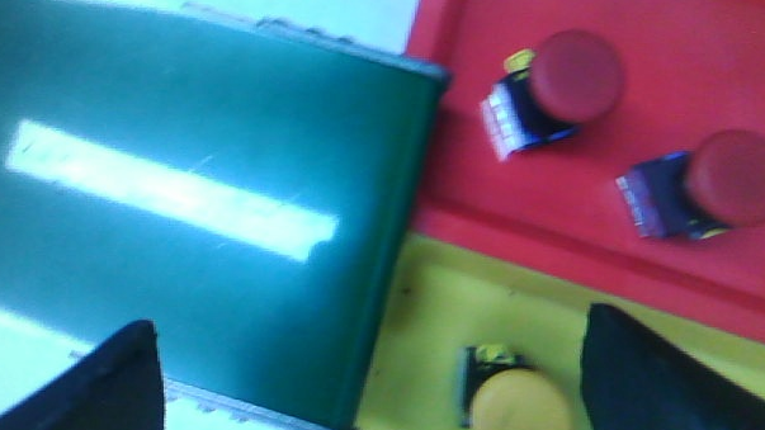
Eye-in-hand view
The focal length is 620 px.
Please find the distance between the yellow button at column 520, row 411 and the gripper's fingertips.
approximately 142 millimetres
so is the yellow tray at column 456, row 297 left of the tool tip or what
no
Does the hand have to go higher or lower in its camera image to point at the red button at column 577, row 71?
up
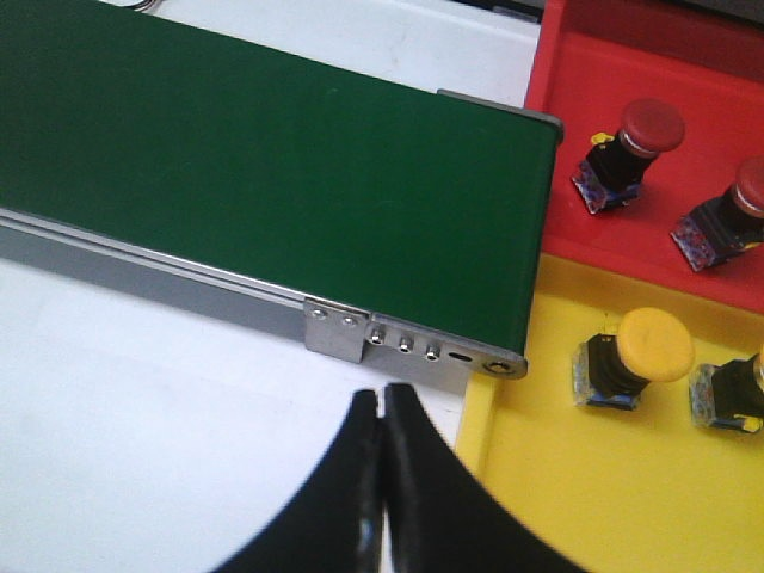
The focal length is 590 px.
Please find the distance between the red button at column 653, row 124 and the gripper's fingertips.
approximately 300 millimetres
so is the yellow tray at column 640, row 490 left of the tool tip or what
no
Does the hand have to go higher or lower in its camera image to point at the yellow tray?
down
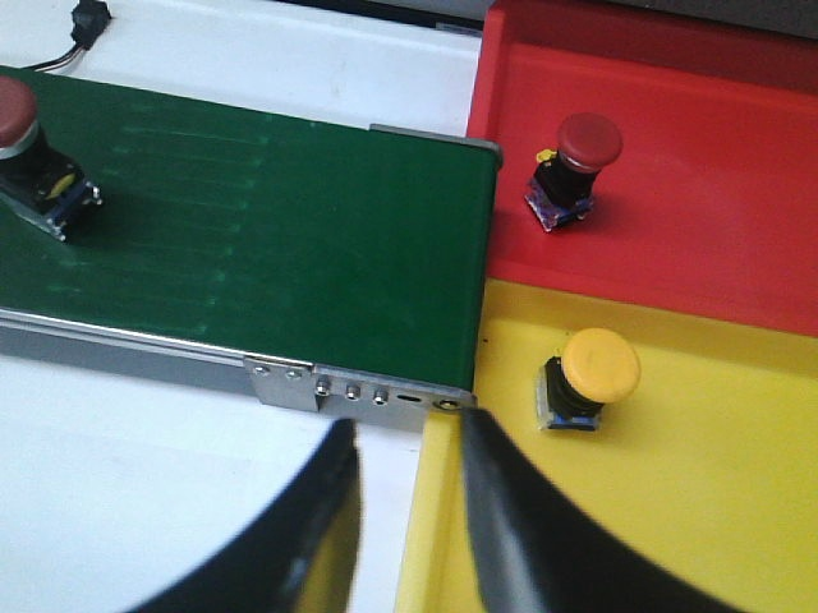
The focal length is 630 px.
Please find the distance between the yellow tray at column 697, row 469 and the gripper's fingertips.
approximately 297 millimetres
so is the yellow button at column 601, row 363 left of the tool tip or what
no
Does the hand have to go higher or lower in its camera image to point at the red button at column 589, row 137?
up
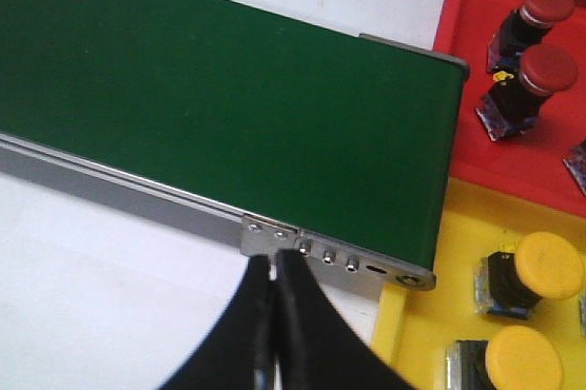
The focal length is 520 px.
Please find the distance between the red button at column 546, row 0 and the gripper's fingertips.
approximately 356 millimetres
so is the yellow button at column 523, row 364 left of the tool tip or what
no
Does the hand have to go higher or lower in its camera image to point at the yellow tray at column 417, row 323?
down
